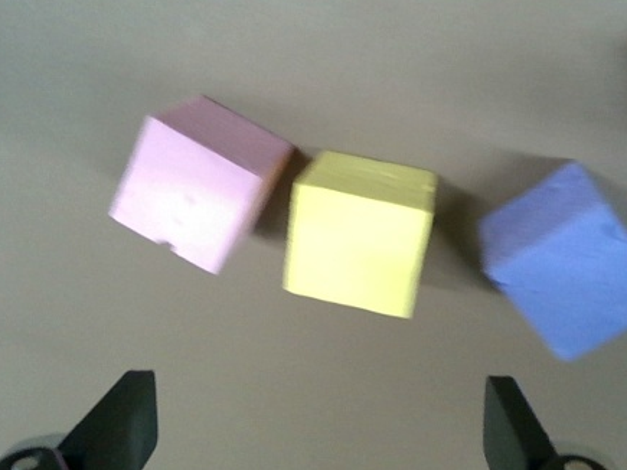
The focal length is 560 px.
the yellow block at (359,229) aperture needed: 6.6 cm.
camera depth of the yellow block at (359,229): 26.3 cm.
